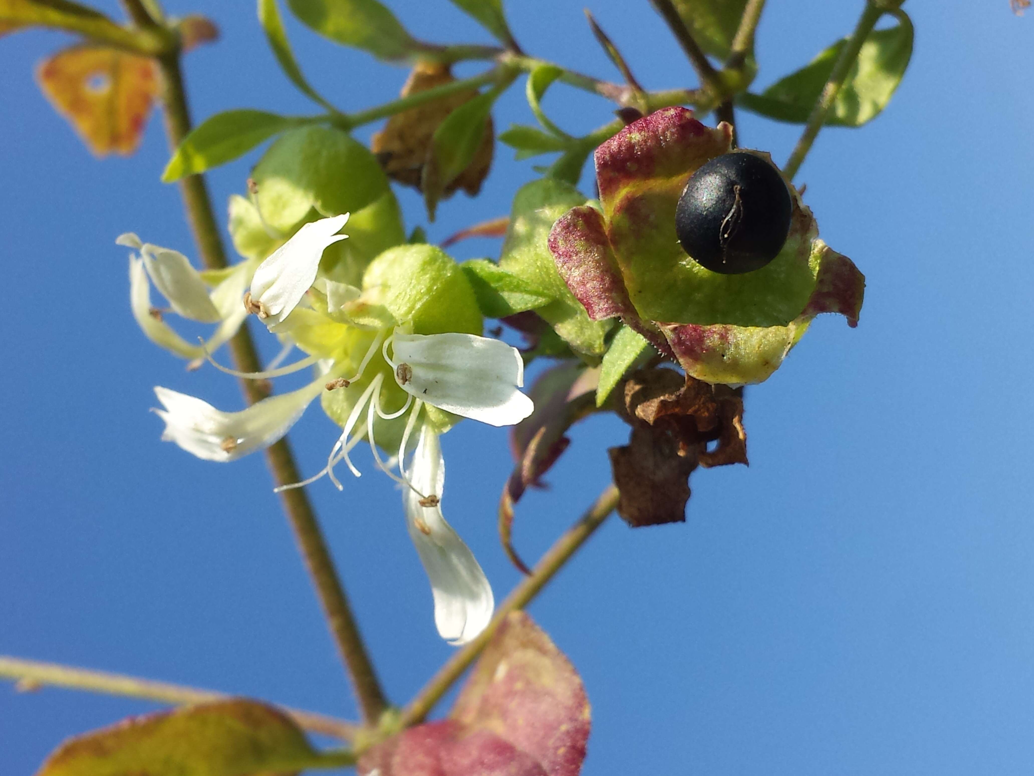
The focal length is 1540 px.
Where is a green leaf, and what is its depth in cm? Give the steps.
Position in the image: (541, 261)
Edge pixels: (524, 186), (580, 352)
Apparent size = √((580 − 524)² + (352 − 186)²) = 175 px
Actual size ≈ 1.1 cm
Distance = focal length × actual size ÷ apparent size = 1540 × 1.1 ÷ 175 = 9.7 cm
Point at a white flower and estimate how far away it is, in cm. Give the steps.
Position in the image: (443, 550)
Edge pixels: (421, 427), (469, 641)
Apparent size = √((469 − 421)² + (641 − 427)²) = 219 px
Actual size ≈ 1.5 cm
Distance = focal length × actual size ÷ apparent size = 1540 × 1.5 ÷ 219 = 10.5 cm
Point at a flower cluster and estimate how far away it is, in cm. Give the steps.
Position in the image: (358, 379)
Edge pixels: (122, 236), (491, 590)
Apparent size = √((491 − 122)² + (590 − 236)²) = 511 px
Actual size ≈ 3.4 cm
Distance = focal length × actual size ÷ apparent size = 1540 × 3.4 ÷ 511 = 10.2 cm
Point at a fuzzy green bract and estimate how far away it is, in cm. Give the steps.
Position in the image: (670, 278)
Edge pixels: (599, 188), (853, 325)
Apparent size = √((853 − 599)² + (325 − 188)²) = 289 px
Actual size ≈ 1.8 cm
Distance = focal length × actual size ÷ apparent size = 1540 × 1.8 ÷ 289 = 9.6 cm
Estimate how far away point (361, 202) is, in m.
0.109
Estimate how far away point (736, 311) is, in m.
0.096
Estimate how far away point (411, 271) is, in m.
0.099
